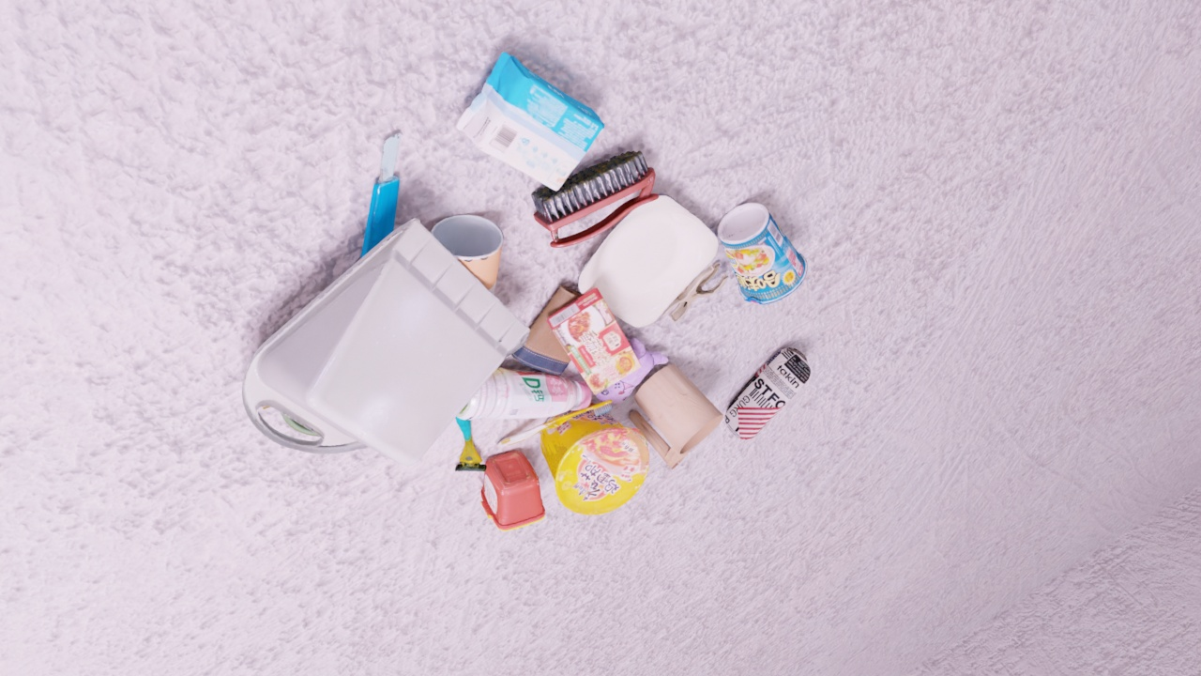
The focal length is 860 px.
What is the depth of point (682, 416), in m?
1.198
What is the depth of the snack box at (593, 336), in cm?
110.1
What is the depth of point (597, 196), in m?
0.947
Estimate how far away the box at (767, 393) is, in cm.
136.2
